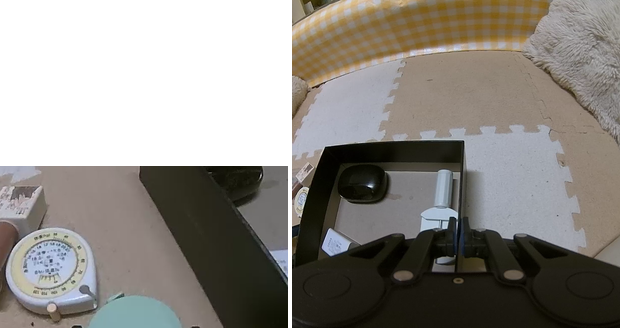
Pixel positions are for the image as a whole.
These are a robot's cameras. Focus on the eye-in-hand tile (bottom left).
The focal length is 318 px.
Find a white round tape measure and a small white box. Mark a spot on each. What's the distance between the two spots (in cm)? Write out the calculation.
White round tape measure: at (52, 270), depth ≈ 17.1 cm
Small white box: at (19, 204), depth ≈ 19.0 cm
Difference across the image ≈ 5.0 cm
Depth difference = 19.0 − 17.1 = 1.9 cm
Straight-line distance = √(difference across the image² + depth difference²) = √(5.0² + 1.9²) = 5.3 cm
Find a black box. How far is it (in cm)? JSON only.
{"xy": [205, 222], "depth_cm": 15.6}
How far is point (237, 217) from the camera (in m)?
0.128
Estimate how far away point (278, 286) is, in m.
0.113
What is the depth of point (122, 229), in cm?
21.2
